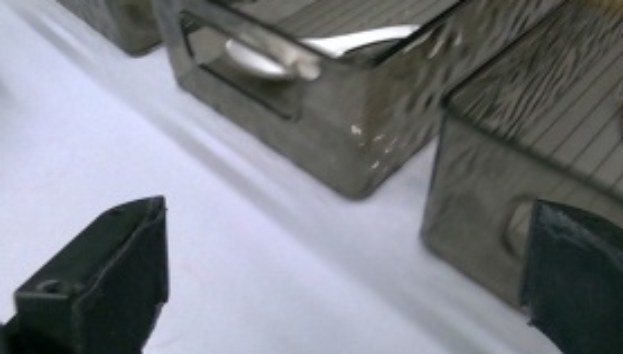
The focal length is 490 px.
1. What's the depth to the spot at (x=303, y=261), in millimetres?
About 210 mm from the camera.
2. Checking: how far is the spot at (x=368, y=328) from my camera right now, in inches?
Looks like 7 in.
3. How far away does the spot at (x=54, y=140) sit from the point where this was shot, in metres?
The depth is 0.27 m.
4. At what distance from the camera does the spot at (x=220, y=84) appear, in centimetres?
25 cm.
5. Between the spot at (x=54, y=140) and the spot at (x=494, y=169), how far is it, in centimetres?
I get 24 cm.
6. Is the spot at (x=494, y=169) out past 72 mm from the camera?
yes
